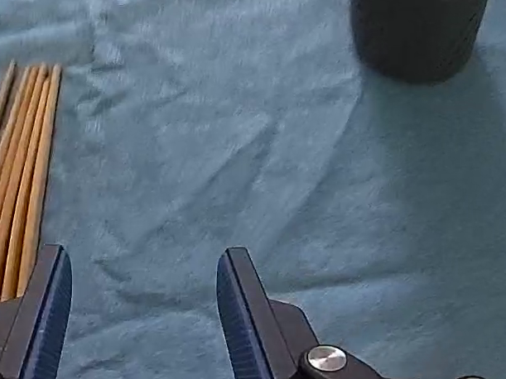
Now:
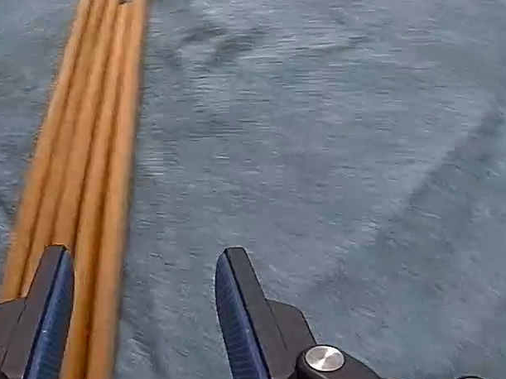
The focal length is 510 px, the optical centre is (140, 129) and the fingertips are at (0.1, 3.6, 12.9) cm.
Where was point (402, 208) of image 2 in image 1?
[203, 188]
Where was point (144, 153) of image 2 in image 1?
[52, 169]
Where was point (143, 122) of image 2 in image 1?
[53, 150]
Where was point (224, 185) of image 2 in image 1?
[97, 184]
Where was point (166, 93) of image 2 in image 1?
[67, 132]
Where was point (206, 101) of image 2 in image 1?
[90, 135]
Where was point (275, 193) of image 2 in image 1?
[125, 185]
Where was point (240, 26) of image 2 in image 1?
[113, 90]
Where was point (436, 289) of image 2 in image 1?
[225, 235]
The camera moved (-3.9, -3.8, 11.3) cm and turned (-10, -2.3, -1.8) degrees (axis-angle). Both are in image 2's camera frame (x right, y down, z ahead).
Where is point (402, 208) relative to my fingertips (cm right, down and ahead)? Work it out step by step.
Same point in image 1: (203, 188)
Lens distortion: too large to triangulate
Depth: about 13.9 cm
Right of the camera: about 8.0 cm
Down from the camera: about 2.4 cm
From the fingertips = (right, down, depth) - fingertips = (8.0, 2.4, 13.9) - (0.1, 3.6, 12.9) = (7.9, -1.2, 1.0) cm
Is that point where the fingertips would close? no
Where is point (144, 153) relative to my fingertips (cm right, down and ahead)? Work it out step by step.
Same point in image 1: (52, 169)
Lens distortion: small
Corrected for the turn = (52, 169) rotated by (10, 2.3, 1.8) degrees = (73, 77)
Shift in y = 77 - 153 = -76 px
Pixels from centre = 77 - 129 = -52 px
Depth = (focal length * move down - pixels from centre * move ahead) / shift = (510 * (-3.8) - (-52) * 11.3) / (-76) = (-1938 - (-587.6)) / (-76) = -1350.4 / (-76) = 17.8 cm
Right of the camera = (x - centre x) * depth / focal length = (144 - 140) * 17.8 / 510 = 0.1 cm
Down from the camera = (y - centre y) * depth / focal length = (153 - 129) * 17.8 / 510 = 0.8 cm
From the fingertips = (right, down, depth) - fingertips = (0.1, 0.8, 17.8) - (0.1, 3.6, 12.9) = (0.0, -2.8, 4.9) cm
Is that point where the fingertips would close? no
